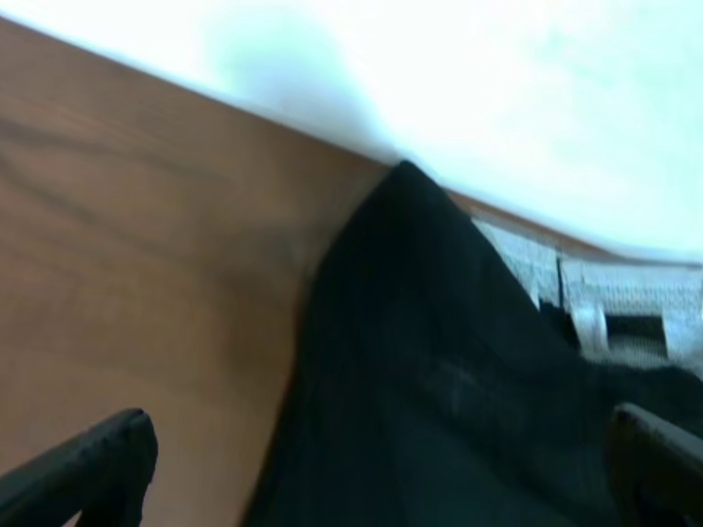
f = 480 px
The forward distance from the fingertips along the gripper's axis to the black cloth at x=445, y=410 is 17.4 cm.
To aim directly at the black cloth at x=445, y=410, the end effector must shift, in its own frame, down.
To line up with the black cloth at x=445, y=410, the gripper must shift right.
